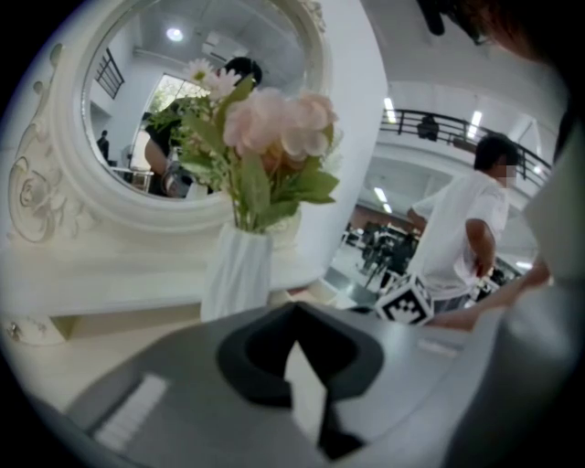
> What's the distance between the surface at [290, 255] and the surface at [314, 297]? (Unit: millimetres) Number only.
142
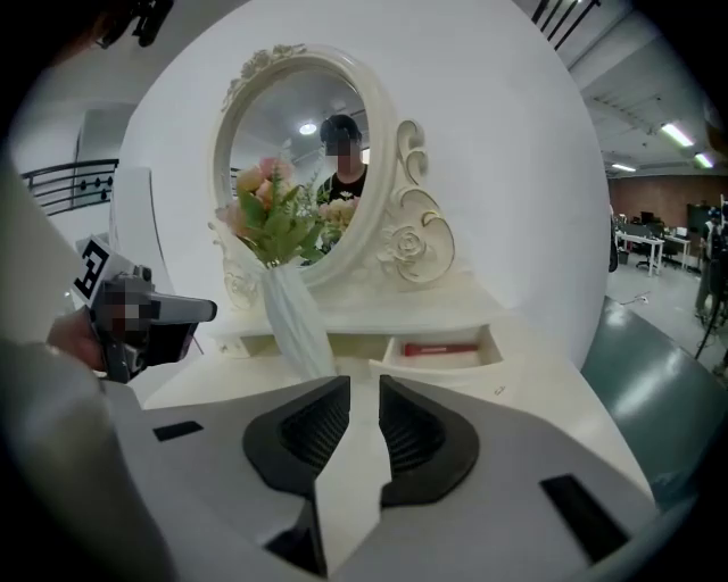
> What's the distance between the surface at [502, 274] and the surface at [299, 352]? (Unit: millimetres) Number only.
388
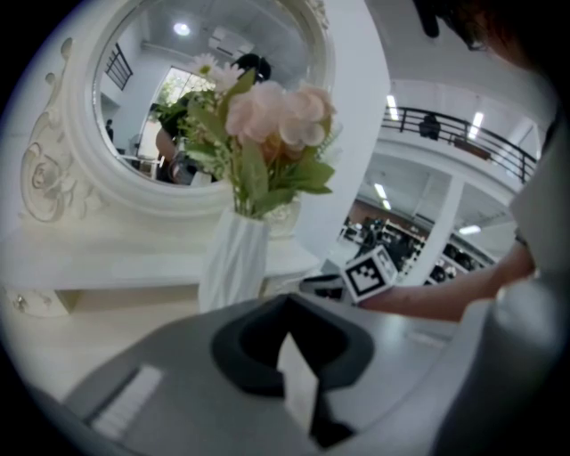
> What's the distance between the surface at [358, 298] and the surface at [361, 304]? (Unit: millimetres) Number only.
16
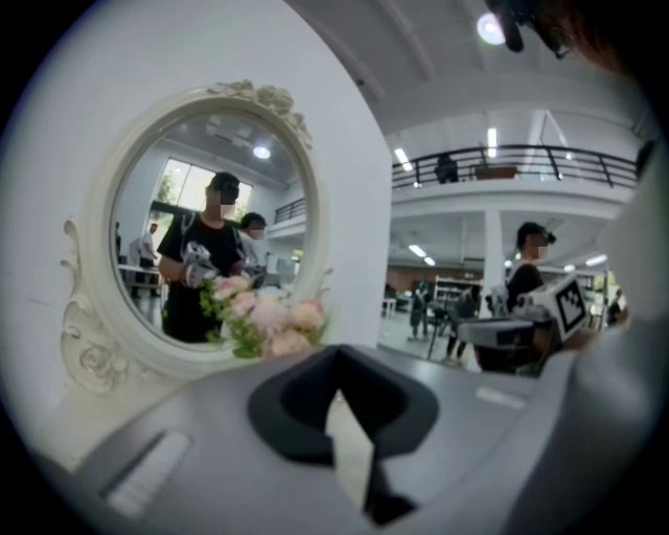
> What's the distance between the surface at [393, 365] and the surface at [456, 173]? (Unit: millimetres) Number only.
3680
